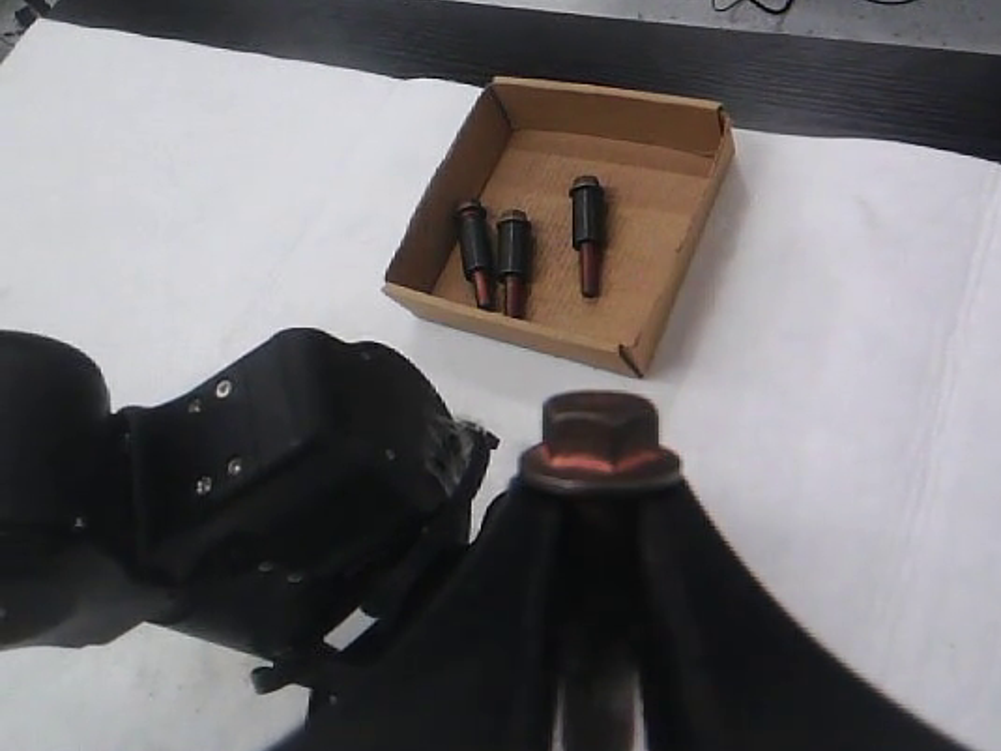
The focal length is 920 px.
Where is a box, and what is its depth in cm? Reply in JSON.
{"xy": [560, 160], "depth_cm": 57.1}
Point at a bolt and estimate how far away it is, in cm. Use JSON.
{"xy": [599, 444], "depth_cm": 10.7}
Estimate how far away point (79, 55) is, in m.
0.784
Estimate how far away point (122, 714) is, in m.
0.480
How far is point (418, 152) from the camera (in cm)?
61.1
